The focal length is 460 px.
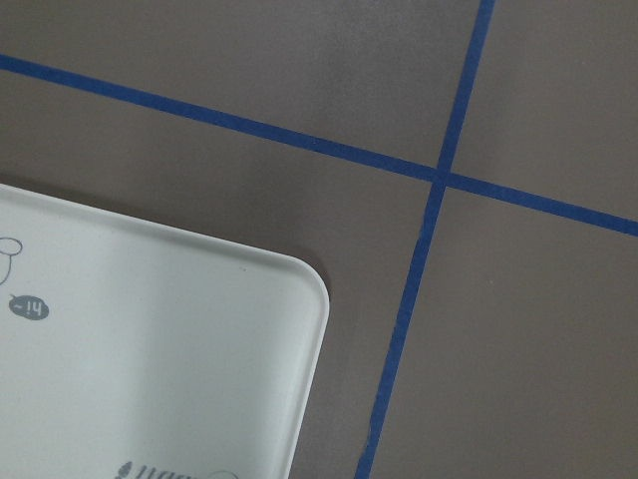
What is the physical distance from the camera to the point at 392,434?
33.0 centimetres

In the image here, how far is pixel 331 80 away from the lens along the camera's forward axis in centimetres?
32.5

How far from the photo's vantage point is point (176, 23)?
1.059 ft

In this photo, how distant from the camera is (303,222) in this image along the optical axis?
0.33m

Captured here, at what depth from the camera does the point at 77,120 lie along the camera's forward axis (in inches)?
12.72

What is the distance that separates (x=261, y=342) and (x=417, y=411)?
12.2 centimetres

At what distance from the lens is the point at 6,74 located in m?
0.32

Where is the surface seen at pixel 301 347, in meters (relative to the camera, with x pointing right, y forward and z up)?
(-0.012, 0.324, -0.077)

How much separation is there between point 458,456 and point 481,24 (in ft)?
1.01

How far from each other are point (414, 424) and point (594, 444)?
132 millimetres

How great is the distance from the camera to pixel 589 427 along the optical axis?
0.33 metres

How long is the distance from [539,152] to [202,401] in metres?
0.30

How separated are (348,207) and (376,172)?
0.03 m

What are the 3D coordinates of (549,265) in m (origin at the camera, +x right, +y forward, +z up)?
(0.165, 0.329, -0.020)

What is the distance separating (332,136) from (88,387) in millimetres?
247

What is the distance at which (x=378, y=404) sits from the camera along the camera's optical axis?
32.9 cm

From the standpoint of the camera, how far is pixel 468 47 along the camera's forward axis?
1.068 feet

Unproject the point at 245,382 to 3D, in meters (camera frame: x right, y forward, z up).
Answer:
(-0.052, 0.325, -0.102)
